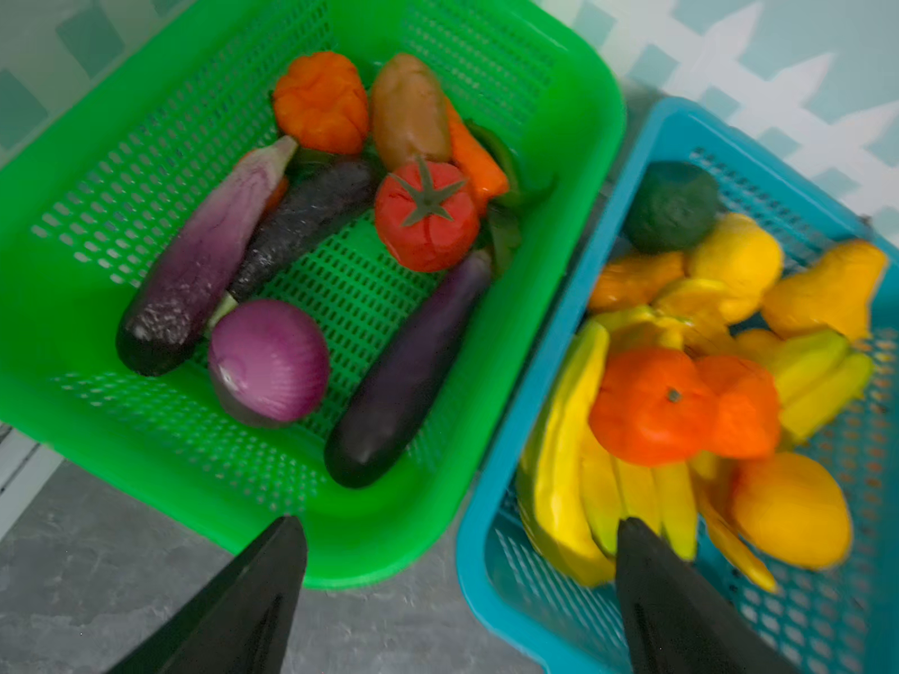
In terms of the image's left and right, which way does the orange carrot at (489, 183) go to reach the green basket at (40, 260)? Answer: left
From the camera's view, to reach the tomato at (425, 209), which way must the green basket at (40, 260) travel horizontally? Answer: right
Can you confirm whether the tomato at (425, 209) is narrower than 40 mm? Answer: no
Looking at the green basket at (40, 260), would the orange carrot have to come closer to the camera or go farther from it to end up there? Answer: closer
